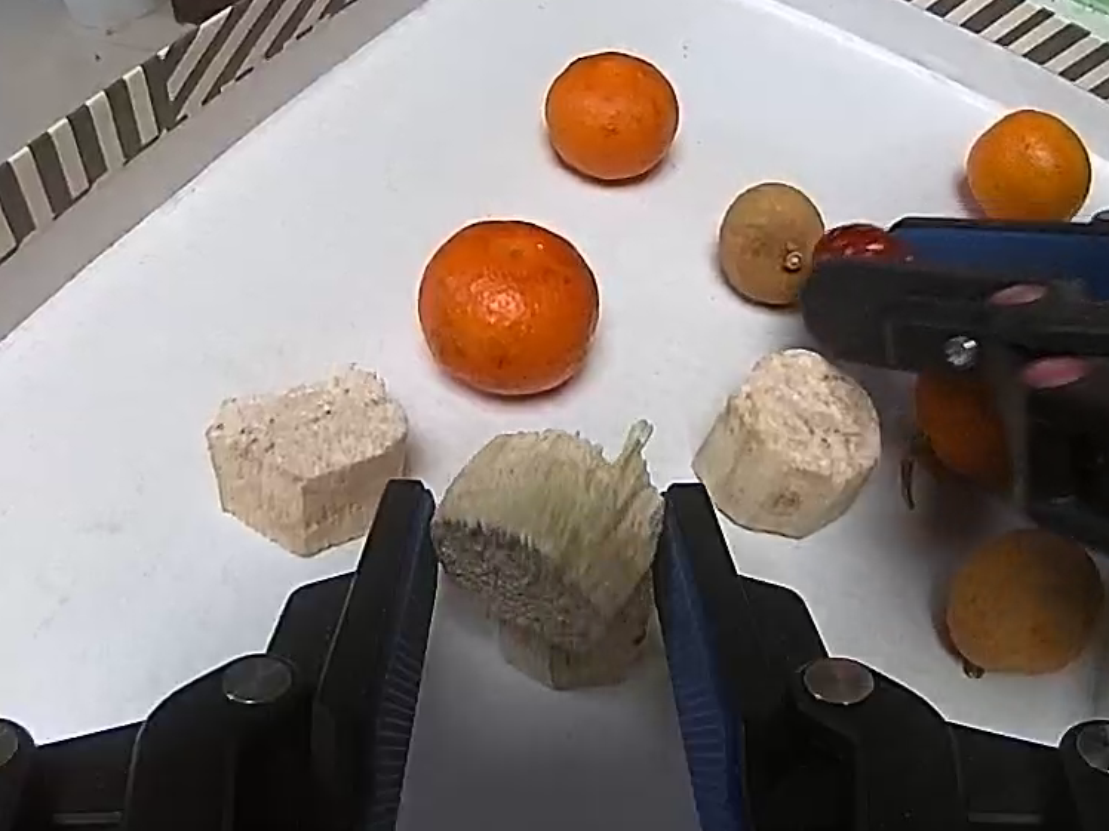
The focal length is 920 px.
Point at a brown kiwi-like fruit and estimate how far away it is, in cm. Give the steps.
Pixel: (770, 233)
Endpoints: (747, 297), (787, 186)
Apparent size = √((787 - 747)² + (297 - 186)²) = 118 px
True size ≈ 2.5 cm
Depth = focal length × true size / apparent size = 920 × 2.5 / 118 = 19.5 cm
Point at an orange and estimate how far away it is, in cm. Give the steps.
Pixel: (506, 294)
Endpoints: (418, 308), (596, 308)
Apparent size = 596 - 418 = 178 px
True size ≈ 3.1 cm
Depth = focal length × true size / apparent size = 920 × 3.1 / 178 = 16.0 cm
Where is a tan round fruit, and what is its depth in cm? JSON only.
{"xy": [1025, 600], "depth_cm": 12.8}
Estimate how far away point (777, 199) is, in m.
0.186
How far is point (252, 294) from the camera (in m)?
0.181
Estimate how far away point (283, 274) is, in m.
0.185
